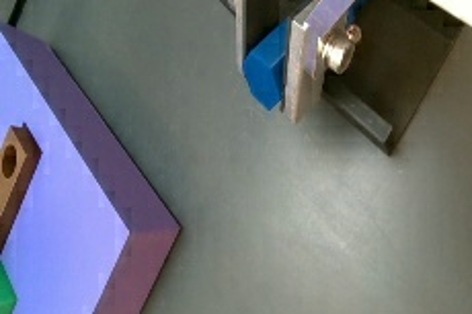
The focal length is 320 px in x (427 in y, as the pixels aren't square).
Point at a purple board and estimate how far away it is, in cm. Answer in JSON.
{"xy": [91, 239], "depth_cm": 21.0}
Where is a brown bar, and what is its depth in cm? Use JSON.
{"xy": [21, 152], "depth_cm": 23.5}
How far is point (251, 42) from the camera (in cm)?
14.7
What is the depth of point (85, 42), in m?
0.32
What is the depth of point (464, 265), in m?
0.17
